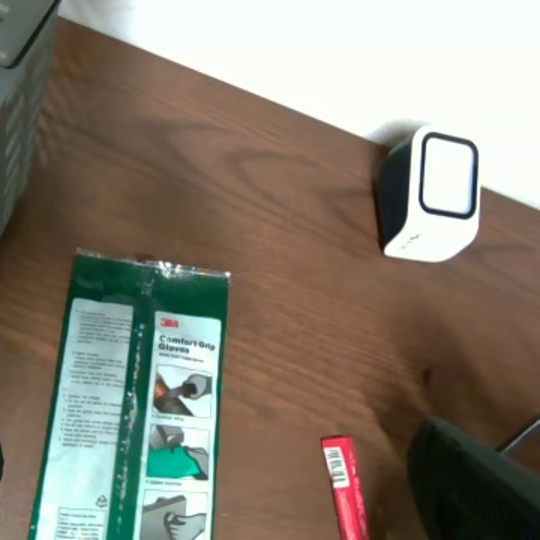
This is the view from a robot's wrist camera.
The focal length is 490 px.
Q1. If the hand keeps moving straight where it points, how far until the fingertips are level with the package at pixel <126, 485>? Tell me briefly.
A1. Something like 194 millimetres.

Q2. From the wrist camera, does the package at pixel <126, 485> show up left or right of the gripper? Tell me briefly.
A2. Should be left.

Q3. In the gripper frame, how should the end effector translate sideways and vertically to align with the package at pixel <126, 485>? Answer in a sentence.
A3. Move 59 millimetres to the left and 243 millimetres down.

